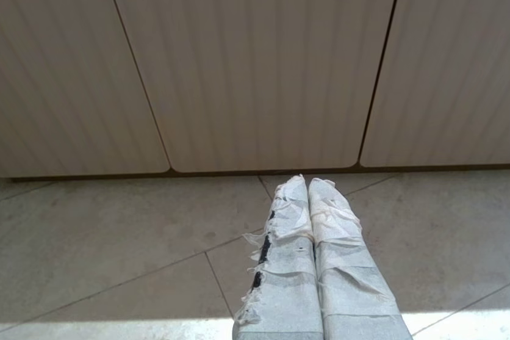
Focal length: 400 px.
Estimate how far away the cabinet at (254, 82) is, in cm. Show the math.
Physical span ≈ 41.8 cm
Edges: (143, 82), (373, 82)
Span in the image = 373 − 143 = 230 px
Depth = focal length × physical span / span in the image = 400 × 41.8 / 230 = 72.7 cm
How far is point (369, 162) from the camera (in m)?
0.923
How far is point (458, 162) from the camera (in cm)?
93.0
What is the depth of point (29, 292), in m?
0.809
